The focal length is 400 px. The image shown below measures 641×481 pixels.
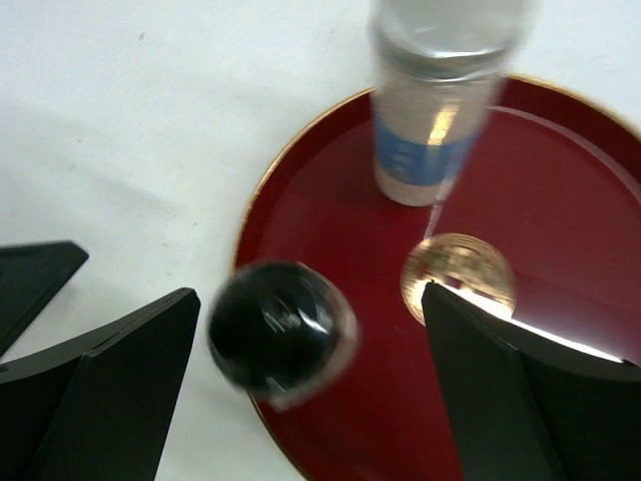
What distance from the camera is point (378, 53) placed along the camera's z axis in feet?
0.541

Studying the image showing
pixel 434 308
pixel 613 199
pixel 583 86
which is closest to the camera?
pixel 434 308

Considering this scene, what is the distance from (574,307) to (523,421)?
21.4cm

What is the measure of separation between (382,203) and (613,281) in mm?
157

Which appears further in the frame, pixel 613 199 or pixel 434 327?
pixel 613 199

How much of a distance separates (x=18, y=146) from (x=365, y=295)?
33.1 centimetres

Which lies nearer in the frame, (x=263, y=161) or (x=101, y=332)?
(x=101, y=332)

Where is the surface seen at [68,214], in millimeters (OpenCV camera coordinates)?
(-207, -24, 319)

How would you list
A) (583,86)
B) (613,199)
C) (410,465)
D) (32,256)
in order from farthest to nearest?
1. (583,86)
2. (613,199)
3. (410,465)
4. (32,256)

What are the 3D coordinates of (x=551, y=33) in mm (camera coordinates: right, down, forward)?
(180, -165, 305)

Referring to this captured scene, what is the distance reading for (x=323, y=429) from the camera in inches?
9.80

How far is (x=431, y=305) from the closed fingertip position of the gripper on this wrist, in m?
0.045

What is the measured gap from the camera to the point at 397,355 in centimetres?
25.6

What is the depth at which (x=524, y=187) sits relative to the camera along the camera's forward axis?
27.3 centimetres

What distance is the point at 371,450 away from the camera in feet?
0.796

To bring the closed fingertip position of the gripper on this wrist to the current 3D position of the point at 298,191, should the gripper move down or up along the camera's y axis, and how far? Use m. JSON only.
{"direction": "up", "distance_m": 0.058}

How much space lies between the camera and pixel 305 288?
164 mm

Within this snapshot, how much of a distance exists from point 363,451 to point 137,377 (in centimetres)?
18.5

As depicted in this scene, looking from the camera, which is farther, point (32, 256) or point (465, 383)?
point (32, 256)

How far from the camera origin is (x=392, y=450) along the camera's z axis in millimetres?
241

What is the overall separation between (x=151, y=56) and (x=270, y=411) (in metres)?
0.318

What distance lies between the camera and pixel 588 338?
24.4 cm

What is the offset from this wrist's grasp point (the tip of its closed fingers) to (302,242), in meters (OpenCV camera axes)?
(-0.009, -0.021, 0.133)

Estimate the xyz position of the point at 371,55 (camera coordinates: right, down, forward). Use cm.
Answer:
(4.0, -15.4, 32.0)

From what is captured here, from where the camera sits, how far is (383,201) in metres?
0.282

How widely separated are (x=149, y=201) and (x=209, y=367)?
5.45 inches

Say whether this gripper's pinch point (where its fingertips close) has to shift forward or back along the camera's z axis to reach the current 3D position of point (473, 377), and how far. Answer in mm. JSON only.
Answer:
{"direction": "back", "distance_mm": 50}
